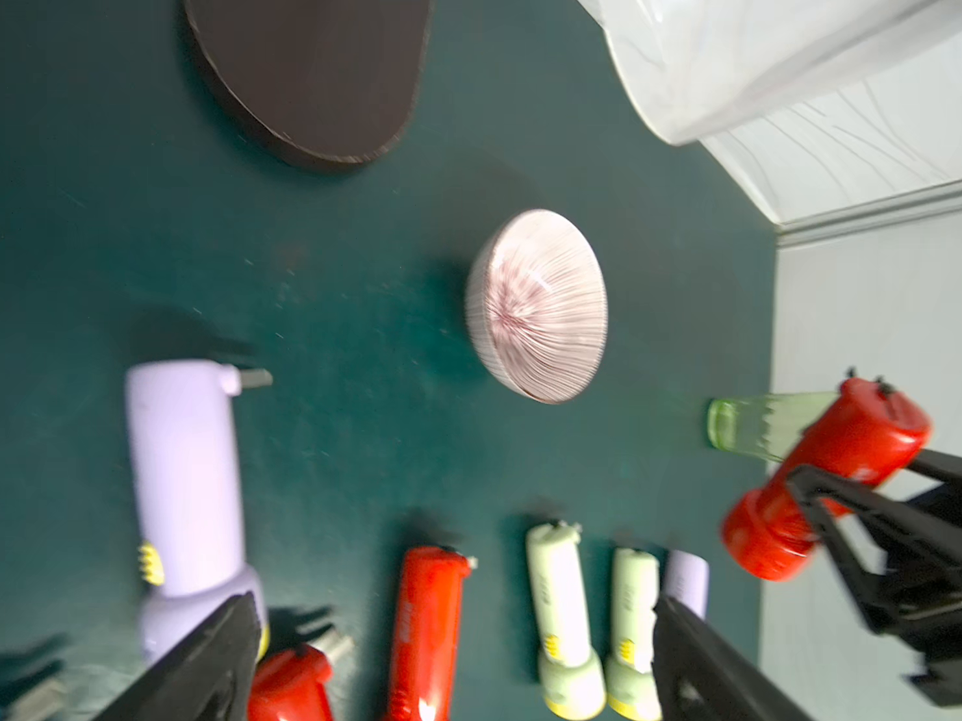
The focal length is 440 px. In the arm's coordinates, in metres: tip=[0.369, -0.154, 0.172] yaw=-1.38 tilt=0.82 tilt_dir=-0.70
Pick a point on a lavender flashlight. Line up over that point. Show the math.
Lavender flashlight: pixel (188, 473)
Where the gripper would land: (251, 489)
Gap right in the image ≈ -0.032 m
Gap up in the image ≈ 0.016 m
Image right, in the arm's axes = (cos(yaw), sin(yaw)) = (cos(-1.38), sin(-1.38)) = (0.190, -0.982)
Image up, in the arm's axes = (-sin(yaw), cos(yaw)) = (0.982, 0.190)
Move = gap right * image right + gap up * image up = -0.032 * (0.190, -0.982) + 0.016 * (0.982, 0.190) = (0.010, 0.034) m
Target = tip + move = (0.369, -0.154) + (0.010, 0.034) = (0.379, -0.120) m
Length of the move = sqrt(0.010^2 + 0.034^2) = 0.035 m
Lined up to begin with (within 0.02 m)? 0.035 >= 0.02, so no
